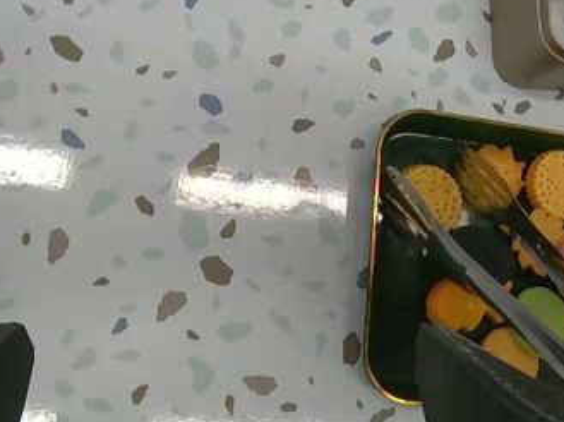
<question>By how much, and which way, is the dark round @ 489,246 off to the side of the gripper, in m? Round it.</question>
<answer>From here, 0.16 m to the right.</answer>
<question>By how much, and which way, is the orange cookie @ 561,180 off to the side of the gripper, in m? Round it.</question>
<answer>From here, 0.21 m to the right.</answer>
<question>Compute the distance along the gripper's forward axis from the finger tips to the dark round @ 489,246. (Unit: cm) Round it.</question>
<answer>Something like 19 cm.</answer>
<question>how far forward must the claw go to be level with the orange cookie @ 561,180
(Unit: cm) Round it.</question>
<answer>Estimated 24 cm.</answer>
